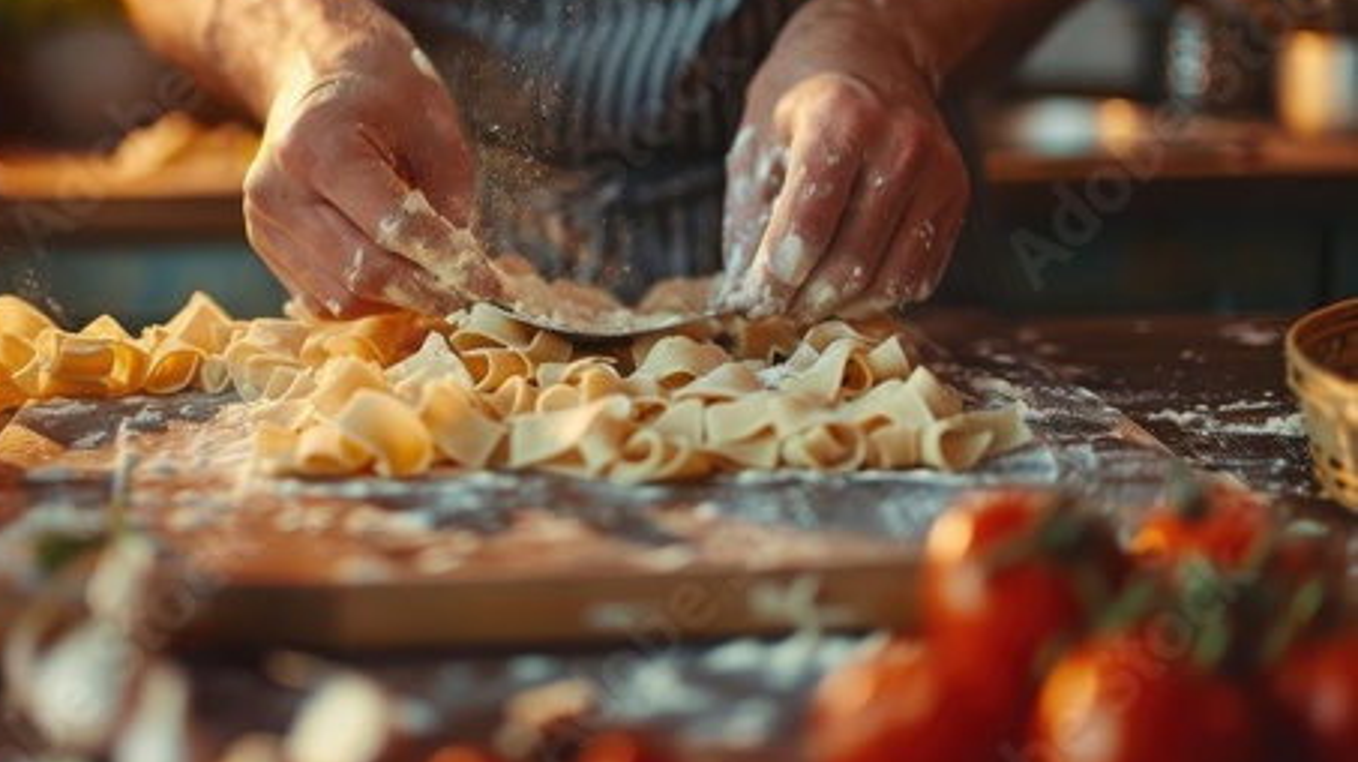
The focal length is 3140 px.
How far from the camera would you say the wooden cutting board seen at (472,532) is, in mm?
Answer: 966 millimeters
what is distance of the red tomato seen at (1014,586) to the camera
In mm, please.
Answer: 838 millimeters
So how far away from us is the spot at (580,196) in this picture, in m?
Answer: 1.355 meters
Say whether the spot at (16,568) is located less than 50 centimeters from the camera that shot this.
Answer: no
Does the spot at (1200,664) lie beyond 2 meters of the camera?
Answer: no
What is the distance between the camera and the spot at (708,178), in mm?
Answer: 1373 millimeters
